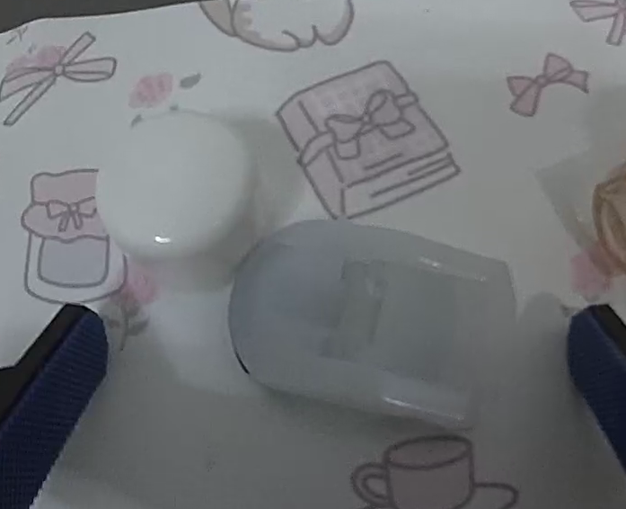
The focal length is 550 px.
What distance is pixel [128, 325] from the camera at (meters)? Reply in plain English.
The camera sees pixel [128, 325] at a depth of 0.119 meters.

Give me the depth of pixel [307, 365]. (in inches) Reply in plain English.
In camera coordinates, pixel [307, 365] has a depth of 4.2 inches.

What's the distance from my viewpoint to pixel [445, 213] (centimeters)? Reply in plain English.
Looking through the camera, pixel [445, 213] is about 12.8 centimeters away.

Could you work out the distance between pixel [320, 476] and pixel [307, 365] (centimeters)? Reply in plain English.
The distance from pixel [320, 476] to pixel [307, 365] is 2.4 centimeters.

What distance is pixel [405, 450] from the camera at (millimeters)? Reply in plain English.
The depth of pixel [405, 450] is 108 millimeters.

